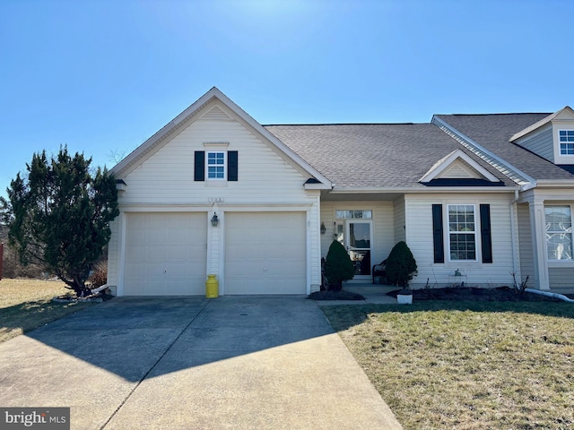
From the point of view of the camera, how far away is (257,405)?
3678mm

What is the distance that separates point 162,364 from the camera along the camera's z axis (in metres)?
4.80

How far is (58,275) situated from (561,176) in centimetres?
1513

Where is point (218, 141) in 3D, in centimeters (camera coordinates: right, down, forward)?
(-209, -225, 1085)

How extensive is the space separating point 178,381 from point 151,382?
32 cm

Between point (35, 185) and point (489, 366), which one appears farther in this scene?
point (35, 185)

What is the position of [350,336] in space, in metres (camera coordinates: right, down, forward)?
(1.08, 2.07, 6.07)

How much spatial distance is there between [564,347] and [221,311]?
6343 millimetres

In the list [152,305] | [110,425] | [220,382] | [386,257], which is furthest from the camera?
[386,257]

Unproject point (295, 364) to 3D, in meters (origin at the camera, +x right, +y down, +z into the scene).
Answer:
(0.12, 2.03, 4.84)

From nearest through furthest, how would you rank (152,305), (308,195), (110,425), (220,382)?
(110,425) → (220,382) → (152,305) → (308,195)

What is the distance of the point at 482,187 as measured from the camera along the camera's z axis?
11234mm

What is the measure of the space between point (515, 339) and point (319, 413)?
4076mm

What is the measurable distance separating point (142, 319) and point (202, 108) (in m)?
6.42

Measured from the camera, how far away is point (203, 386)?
4117 mm

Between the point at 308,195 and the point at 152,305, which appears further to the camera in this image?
the point at 308,195

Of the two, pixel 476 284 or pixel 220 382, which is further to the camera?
pixel 476 284

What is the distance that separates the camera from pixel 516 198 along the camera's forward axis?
36.9 feet

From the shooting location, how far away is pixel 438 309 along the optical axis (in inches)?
325

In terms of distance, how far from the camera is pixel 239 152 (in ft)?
35.5

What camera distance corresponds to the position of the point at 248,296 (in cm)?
1040

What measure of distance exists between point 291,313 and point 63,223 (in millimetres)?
6339

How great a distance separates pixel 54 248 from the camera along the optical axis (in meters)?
9.25
